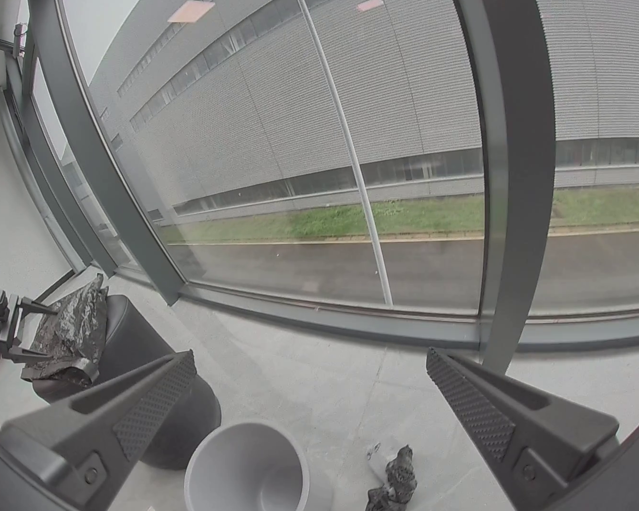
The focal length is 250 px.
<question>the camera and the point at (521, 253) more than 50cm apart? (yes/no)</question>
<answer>No</answer>
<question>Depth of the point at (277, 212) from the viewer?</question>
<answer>About 71cm</answer>
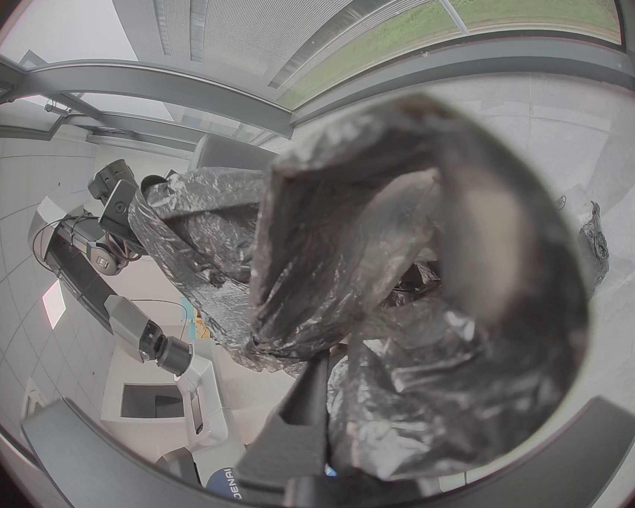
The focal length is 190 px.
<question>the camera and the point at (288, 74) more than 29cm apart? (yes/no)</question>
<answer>Yes</answer>
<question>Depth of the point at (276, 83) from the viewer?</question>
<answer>About 72cm</answer>
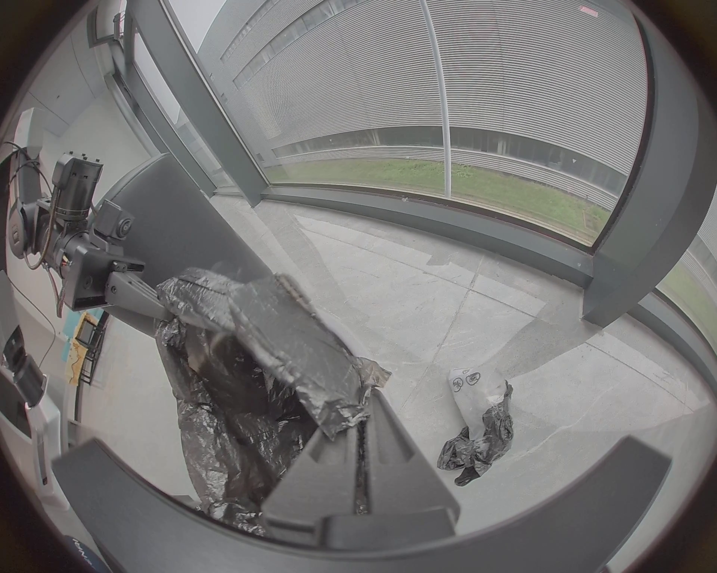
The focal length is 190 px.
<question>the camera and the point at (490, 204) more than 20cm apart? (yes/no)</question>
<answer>Yes</answer>
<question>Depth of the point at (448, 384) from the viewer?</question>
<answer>About 30cm</answer>
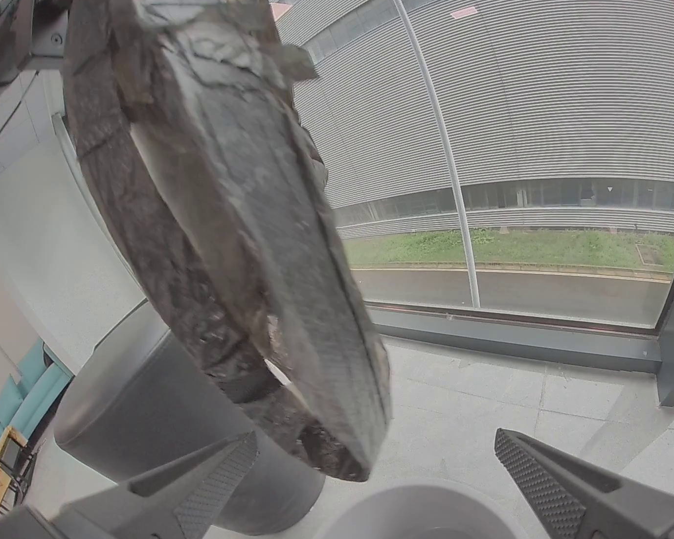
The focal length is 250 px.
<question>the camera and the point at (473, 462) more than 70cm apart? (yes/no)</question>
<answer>No</answer>
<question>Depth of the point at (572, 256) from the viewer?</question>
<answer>About 37cm</answer>
